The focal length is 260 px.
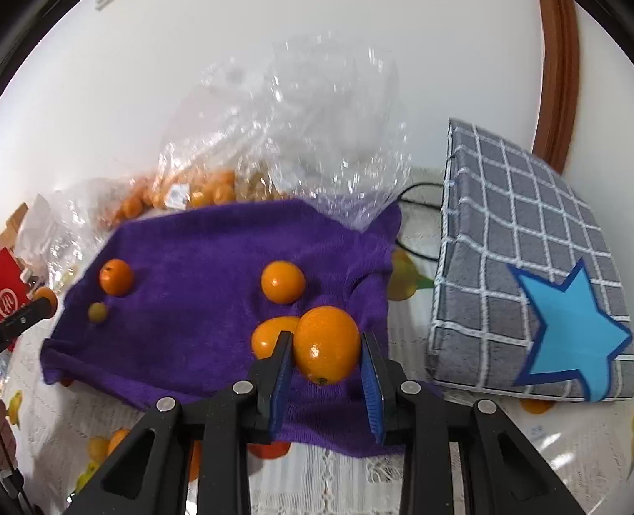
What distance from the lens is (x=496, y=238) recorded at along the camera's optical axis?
7.81 inches

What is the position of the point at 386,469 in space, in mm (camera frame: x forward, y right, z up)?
(108, 40, -123)

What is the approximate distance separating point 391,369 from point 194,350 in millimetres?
157

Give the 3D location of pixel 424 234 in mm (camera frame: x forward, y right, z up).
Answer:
(257, 113, 25)

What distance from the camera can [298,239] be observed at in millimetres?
259

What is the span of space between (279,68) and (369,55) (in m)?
0.19

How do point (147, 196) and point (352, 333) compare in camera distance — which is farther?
point (147, 196)

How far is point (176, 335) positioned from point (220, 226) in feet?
0.44

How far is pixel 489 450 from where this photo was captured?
0.04 metres

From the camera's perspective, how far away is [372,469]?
110mm

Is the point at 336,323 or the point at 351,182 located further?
the point at 351,182

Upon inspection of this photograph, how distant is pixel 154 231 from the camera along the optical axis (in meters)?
0.28

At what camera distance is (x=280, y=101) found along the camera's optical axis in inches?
11.04

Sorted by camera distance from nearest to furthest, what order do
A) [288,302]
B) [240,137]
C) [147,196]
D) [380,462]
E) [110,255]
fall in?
1. [380,462]
2. [288,302]
3. [110,255]
4. [240,137]
5. [147,196]

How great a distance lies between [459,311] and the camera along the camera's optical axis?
0.16m

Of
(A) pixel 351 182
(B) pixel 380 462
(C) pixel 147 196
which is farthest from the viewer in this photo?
(C) pixel 147 196

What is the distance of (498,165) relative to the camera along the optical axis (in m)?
0.23

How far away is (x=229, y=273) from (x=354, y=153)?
16.6 cm

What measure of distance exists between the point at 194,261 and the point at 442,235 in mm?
251

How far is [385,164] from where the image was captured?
0.21 metres

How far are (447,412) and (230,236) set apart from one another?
0.27 m

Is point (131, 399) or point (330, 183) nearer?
point (131, 399)

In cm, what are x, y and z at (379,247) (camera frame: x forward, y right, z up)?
(17.9, 4.4, 0.7)
